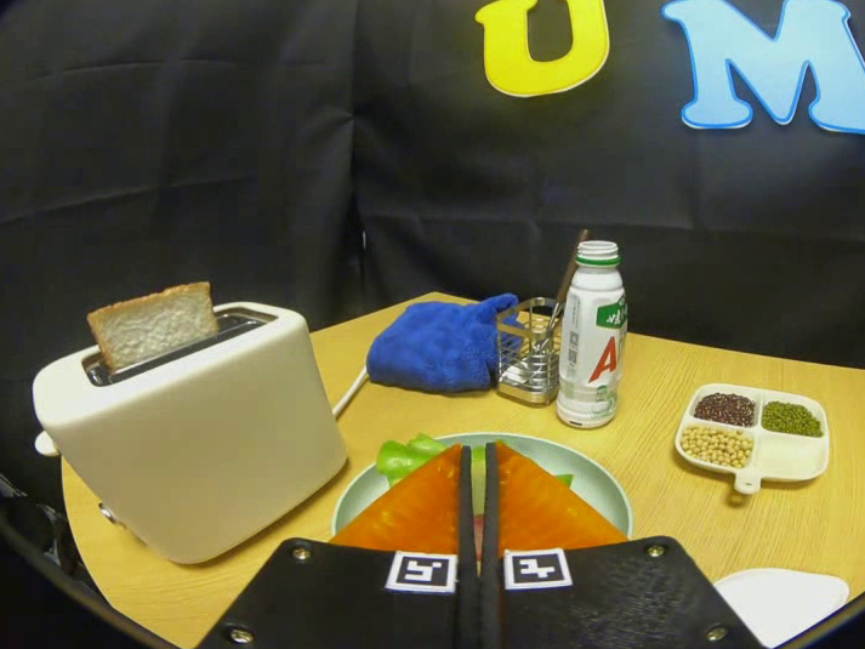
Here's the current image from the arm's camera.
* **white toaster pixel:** (205,433)
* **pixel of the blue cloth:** (442,342)
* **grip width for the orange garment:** not in the image
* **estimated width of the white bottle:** 5.9 cm
